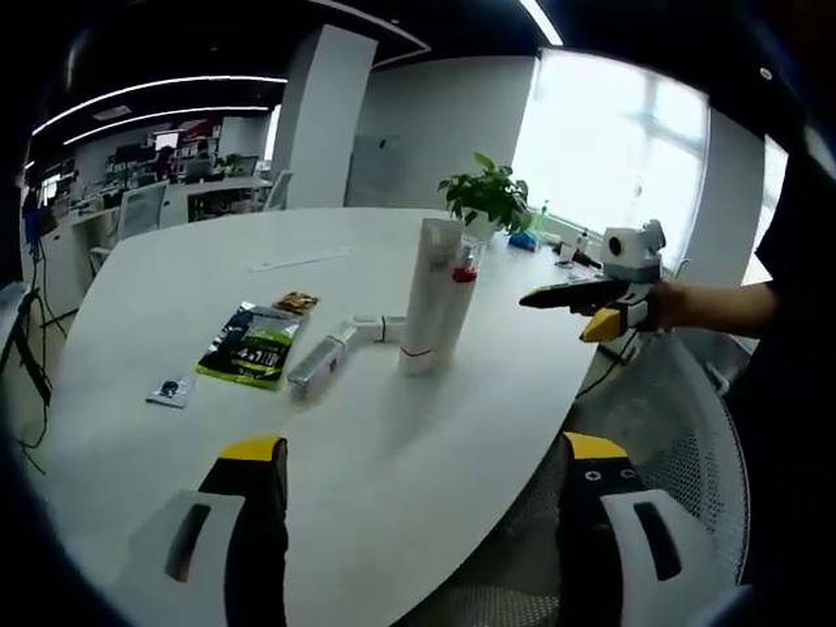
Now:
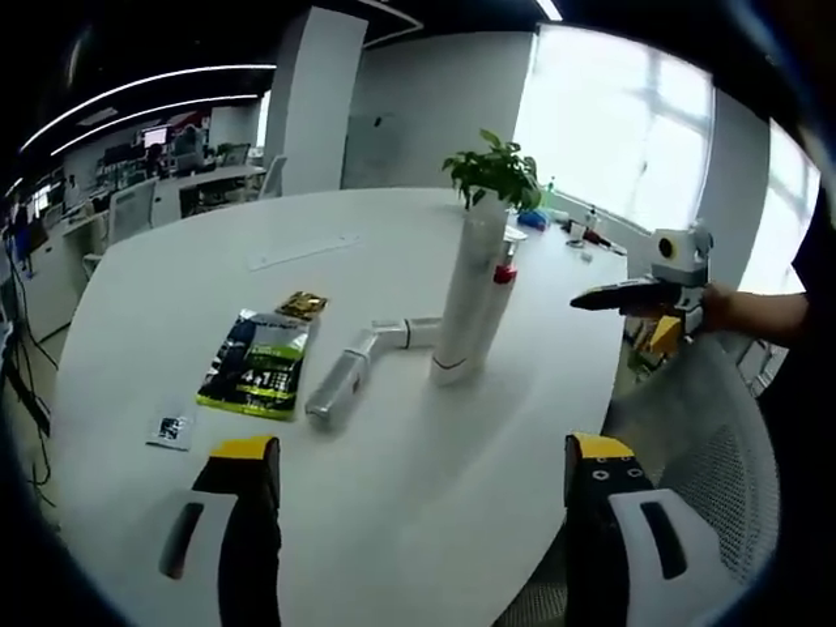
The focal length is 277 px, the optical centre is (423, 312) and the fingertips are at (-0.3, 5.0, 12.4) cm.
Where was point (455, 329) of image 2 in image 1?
[418, 322]
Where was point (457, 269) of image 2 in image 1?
[417, 267]
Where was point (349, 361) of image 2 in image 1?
[329, 345]
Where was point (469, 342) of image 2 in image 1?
[433, 335]
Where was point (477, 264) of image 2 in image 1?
[434, 263]
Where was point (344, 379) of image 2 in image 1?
[323, 358]
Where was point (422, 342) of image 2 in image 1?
[397, 337]
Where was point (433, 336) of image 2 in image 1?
[403, 330]
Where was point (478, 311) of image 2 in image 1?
[440, 307]
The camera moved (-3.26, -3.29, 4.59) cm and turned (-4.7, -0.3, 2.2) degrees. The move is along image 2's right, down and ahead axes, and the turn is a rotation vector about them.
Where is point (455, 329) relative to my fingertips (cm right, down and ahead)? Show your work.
In image 1: (418, 322)
Lens distortion: small
With the camera's turn undone = (418, 322) rotated by (4.7, 0.3, -2.2) degrees = (419, 299)
Parallax in x = 419 − 455 = -36 px
Pixels from centre = 419 − 423 = -4 px
Depth = (focal length × move right − pixels from centre × move ahead) ÷ parallax = (277 × (-3.26) − (-4) × 4.59) ÷ (-36) = (-903.02 − (-18.36)) ÷ (-36) = -884.66 ÷ (-36) = 24.6 cm
Right of the camera = (x − centre x) × depth ÷ focal length = (455 − 423) × 24.6 ÷ 277 = 2.8 cm
Down from the camera = (y − centre y) × depth ÷ focal length = (329 − 312) × 24.6 ÷ 277 = 1.5 cm
Offset = (right, down, depth) − fingertips = (2.8, 1.5, 24.6) − (-0.3, 5.0, 12.4) = (3.1, -3.5, 12.2) cm
If I closed now, would that point be between the fingertips? no
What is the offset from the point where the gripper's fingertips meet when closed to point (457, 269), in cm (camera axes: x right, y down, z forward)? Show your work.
In image 1: (417, 267)
Lens distortion: small
With the camera's turn undone = (417, 267) rotated by (4.7, 0.3, -2.2) degrees = (416, 244)
Parallax in x = 416 − 457 = -41 px
Pixels from centre = 416 − 423 = -7 px
Depth = (focal length × move right − pixels from centre × move ahead) ÷ parallax = (277 × (-3.26) − (-7) × 4.59) ÷ (-41) = (-903.02 − (-32.13)) ÷ (-41) = -870.89 ÷ (-41) = 21.2 cm
Right of the camera = (x − centre x) × depth ÷ focal length = (457 − 423) × 21.2 ÷ 277 = 2.6 cm
Down from the camera = (y − centre y) × depth ÷ focal length = (269 − 312) × 21.2 ÷ 277 = -3.3 cm
Offset = (right, down, depth) − fingertips = (2.6, -3.3, 21.2) − (-0.3, 5.0, 12.4) = (2.9, -8.3, 8.8) cm
If I closed now, would that point be between the fingertips? no
